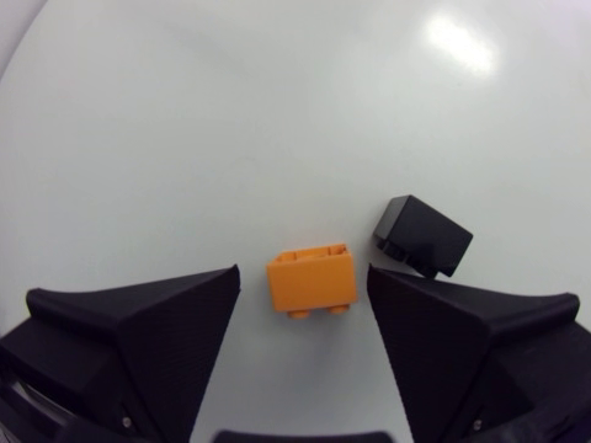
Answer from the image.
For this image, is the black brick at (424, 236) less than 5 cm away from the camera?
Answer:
no
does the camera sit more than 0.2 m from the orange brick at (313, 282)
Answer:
no
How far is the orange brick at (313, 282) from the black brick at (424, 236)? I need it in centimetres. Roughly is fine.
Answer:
Best guess: 4 cm.
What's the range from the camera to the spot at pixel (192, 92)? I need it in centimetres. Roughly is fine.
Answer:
It's 14 cm away.
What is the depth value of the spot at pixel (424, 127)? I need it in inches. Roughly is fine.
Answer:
It's 5 in away.
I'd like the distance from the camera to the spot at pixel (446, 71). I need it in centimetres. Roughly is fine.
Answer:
Somewhere near 12 cm.
